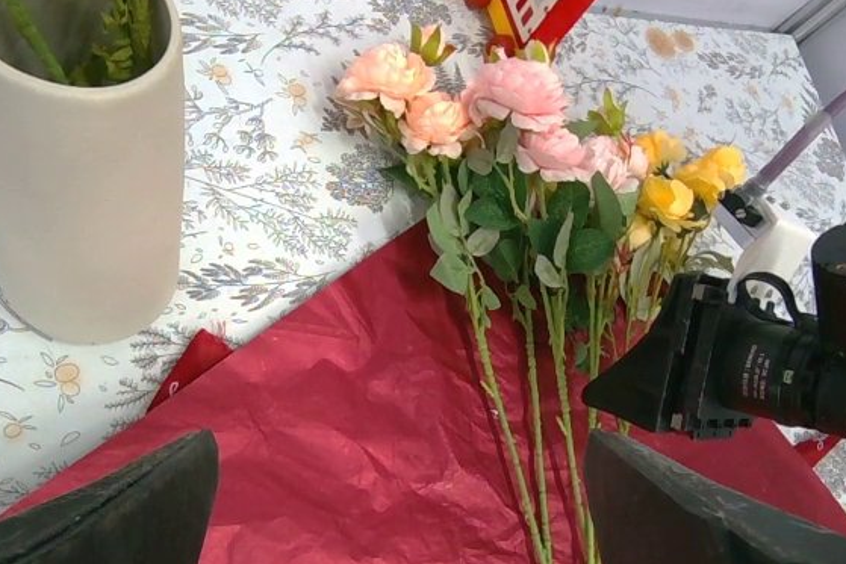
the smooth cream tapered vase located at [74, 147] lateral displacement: 114 millimeters to the left
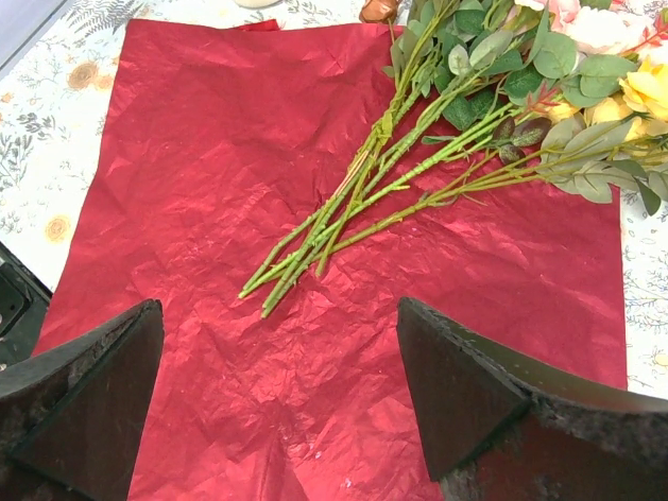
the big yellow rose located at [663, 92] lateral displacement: 301 millimeters to the right
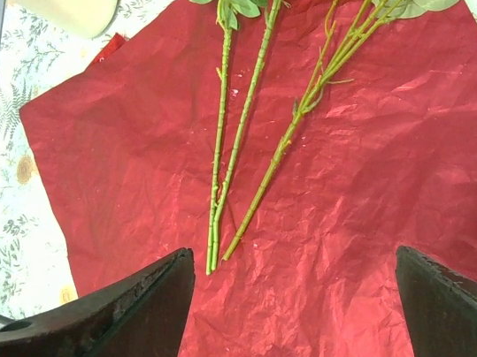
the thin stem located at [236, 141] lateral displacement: 59 millimeters to the left
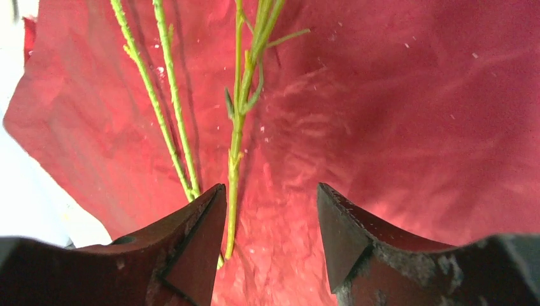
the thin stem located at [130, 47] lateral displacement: 105 millimeters to the left
